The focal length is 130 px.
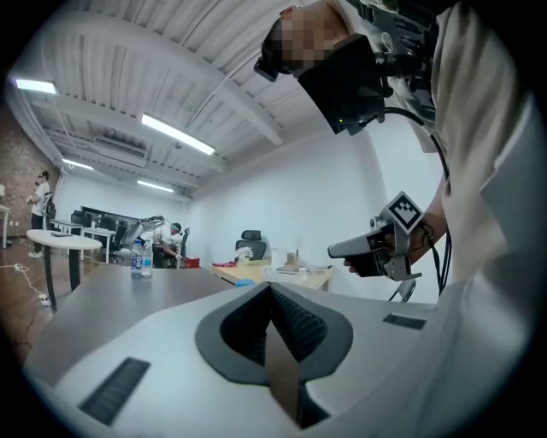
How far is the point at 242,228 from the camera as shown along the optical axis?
254.5cm

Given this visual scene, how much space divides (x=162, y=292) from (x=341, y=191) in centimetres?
183.0

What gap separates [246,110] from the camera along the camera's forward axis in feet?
5.030

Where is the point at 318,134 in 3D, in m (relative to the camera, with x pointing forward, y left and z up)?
(1.682, -0.695, 1.255)

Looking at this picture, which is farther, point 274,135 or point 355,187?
point 274,135

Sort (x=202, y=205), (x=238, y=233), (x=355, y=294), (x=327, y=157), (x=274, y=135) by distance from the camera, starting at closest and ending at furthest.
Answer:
1. (x=355, y=294)
2. (x=327, y=157)
3. (x=274, y=135)
4. (x=238, y=233)
5. (x=202, y=205)

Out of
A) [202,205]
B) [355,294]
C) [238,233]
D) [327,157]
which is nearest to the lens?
[355,294]

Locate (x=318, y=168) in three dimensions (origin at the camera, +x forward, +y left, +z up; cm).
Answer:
(169.9, -65.2, 69.6)

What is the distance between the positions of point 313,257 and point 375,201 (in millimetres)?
1043

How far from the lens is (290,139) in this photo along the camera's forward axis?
198.4 centimetres

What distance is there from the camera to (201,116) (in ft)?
6.765

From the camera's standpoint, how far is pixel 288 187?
197.7 centimetres

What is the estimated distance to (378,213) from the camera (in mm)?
1237

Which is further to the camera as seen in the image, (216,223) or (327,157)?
(216,223)

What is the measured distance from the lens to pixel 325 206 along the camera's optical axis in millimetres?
1620

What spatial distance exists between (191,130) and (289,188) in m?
2.729

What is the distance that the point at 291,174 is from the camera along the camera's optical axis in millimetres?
1964

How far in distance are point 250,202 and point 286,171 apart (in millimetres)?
909

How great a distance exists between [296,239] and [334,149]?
1.382 metres

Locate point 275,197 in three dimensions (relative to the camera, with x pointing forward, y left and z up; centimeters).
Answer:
(211.2, -5.8, 34.8)

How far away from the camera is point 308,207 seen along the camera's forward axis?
176.0 centimetres

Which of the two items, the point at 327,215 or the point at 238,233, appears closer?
the point at 327,215

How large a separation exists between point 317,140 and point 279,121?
2.835ft
